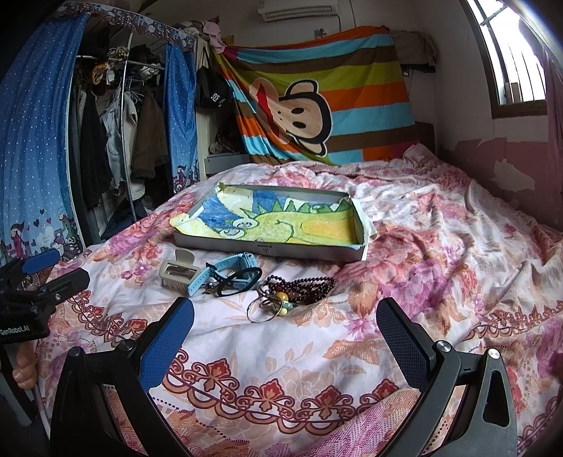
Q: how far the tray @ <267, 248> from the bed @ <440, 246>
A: 31.4 centimeters.
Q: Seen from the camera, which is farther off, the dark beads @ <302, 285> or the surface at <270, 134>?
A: The surface at <270, 134>.
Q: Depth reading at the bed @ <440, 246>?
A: 31.8 centimeters.
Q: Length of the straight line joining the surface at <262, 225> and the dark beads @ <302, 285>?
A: 18.7 centimeters.
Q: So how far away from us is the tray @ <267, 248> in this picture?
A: 35.2 centimeters.
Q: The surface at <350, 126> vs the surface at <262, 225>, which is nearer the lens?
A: The surface at <262, 225>.
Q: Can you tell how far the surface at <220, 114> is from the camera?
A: 152.4 centimeters.
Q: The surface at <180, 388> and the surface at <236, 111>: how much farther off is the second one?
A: 118.6 centimeters.
